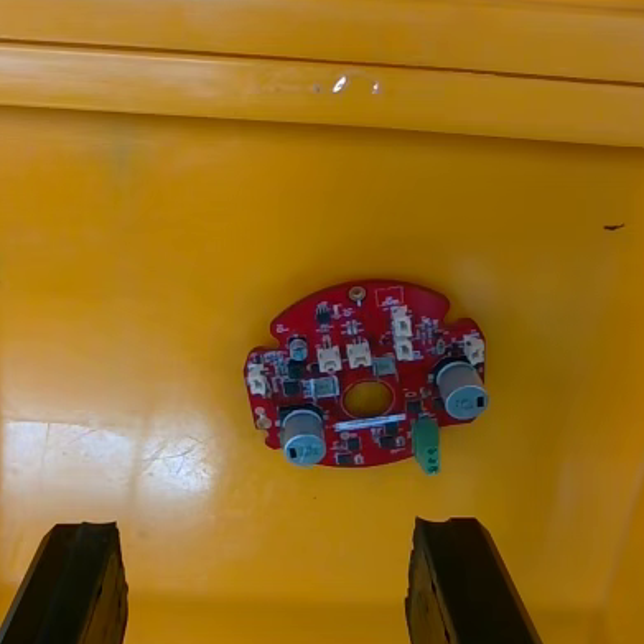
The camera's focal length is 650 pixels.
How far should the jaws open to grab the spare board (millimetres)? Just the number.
88
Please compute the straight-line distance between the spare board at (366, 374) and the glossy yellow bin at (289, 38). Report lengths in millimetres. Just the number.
141
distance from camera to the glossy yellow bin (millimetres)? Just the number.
157
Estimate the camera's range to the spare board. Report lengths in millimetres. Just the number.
249
